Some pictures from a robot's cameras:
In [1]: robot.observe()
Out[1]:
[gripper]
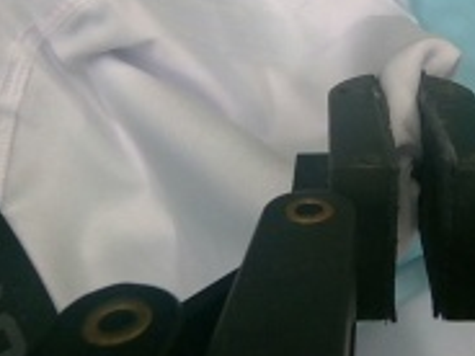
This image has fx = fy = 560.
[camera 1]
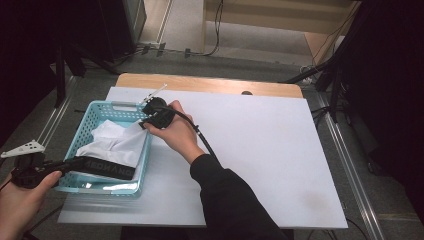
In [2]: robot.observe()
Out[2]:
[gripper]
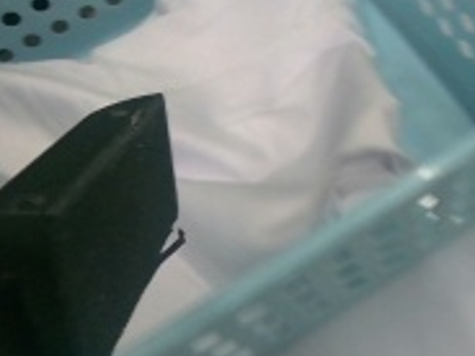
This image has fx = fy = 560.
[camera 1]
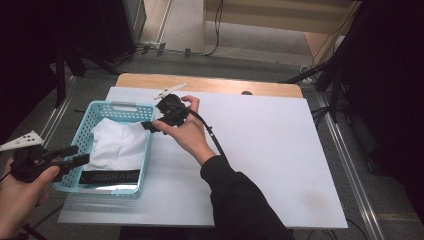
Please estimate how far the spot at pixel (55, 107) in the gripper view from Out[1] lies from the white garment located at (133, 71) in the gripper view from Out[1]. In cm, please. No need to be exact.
3 cm
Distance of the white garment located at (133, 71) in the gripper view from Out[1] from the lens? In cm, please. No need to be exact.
18 cm
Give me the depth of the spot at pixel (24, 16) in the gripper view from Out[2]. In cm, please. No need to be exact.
29 cm
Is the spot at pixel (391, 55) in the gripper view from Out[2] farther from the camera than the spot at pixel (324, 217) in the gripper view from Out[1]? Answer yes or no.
yes
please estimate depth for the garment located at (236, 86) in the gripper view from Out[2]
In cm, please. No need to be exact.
26 cm
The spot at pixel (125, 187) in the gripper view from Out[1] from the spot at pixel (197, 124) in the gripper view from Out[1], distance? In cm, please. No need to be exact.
3 cm
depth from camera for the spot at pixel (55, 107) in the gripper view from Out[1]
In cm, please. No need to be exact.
19 cm
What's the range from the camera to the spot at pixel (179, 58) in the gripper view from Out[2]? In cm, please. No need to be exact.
28 cm
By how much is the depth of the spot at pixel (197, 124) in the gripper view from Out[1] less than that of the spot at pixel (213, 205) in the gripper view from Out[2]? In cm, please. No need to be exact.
6 cm
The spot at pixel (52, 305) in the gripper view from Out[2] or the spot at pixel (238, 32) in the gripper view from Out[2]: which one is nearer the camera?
the spot at pixel (52, 305) in the gripper view from Out[2]
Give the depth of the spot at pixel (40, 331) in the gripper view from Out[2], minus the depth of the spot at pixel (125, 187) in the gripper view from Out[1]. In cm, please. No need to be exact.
-11 cm
